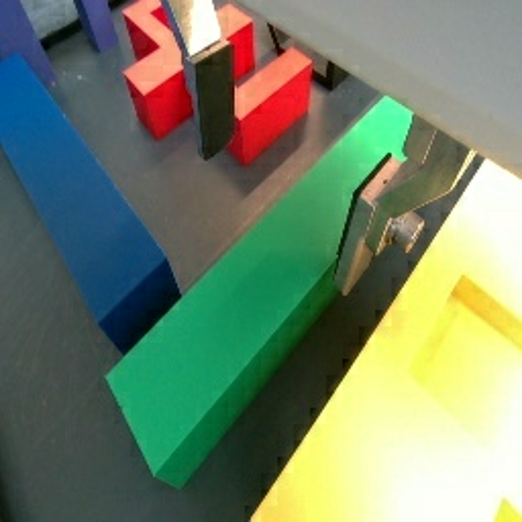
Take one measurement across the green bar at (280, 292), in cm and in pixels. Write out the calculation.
Physical span ≈ 5.0 cm
Endpoints: (230, 251), (314, 320)
Apparent span = sqrt((314 - 230)^2 + (320 - 251)^2) = 109 px
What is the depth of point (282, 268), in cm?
14.4
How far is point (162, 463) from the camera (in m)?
0.112
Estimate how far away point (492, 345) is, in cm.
11.5
